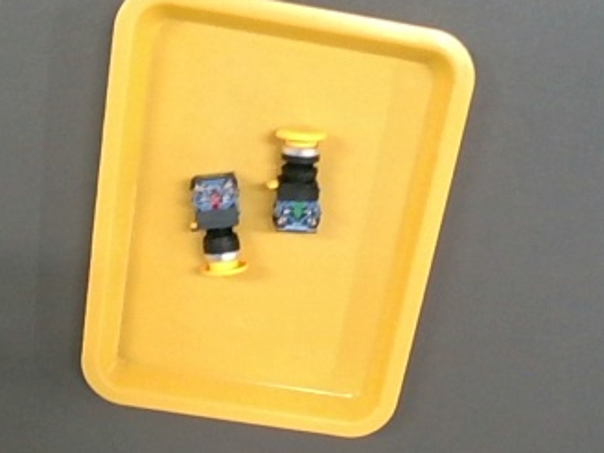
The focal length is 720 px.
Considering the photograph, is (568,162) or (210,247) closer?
(210,247)

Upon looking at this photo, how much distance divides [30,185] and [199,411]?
0.234 metres

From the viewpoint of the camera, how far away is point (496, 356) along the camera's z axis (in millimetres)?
621

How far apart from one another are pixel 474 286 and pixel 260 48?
0.261 metres

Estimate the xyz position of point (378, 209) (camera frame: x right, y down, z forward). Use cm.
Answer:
(6.1, -1.3, 58.5)

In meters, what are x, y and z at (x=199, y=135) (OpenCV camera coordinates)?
(-0.081, -0.071, 0.563)

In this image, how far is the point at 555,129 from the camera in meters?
0.583

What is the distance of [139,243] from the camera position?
57.8 centimetres

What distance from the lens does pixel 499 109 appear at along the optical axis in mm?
577

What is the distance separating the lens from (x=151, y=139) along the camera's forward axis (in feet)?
1.837

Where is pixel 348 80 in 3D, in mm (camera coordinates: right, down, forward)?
(35, -111, 562)

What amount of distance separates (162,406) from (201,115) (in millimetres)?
244

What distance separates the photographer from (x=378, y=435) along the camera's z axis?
2.070 feet

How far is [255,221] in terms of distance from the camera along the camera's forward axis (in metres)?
0.581

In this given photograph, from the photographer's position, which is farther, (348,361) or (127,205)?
(348,361)

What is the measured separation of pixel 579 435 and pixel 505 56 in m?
0.340

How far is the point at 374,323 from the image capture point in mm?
607

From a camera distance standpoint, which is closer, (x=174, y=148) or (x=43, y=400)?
(x=174, y=148)

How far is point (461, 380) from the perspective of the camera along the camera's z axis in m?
0.625

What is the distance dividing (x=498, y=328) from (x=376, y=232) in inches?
5.39

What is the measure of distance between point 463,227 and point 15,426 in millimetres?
425
